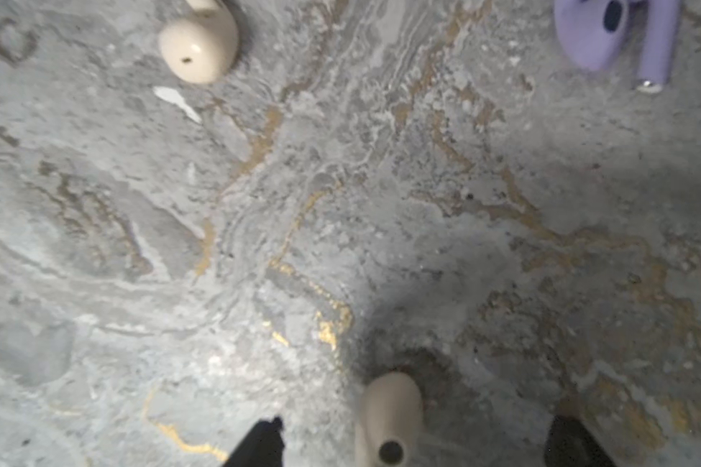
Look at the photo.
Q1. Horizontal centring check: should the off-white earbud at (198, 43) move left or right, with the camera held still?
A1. right

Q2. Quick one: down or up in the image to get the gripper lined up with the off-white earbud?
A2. up

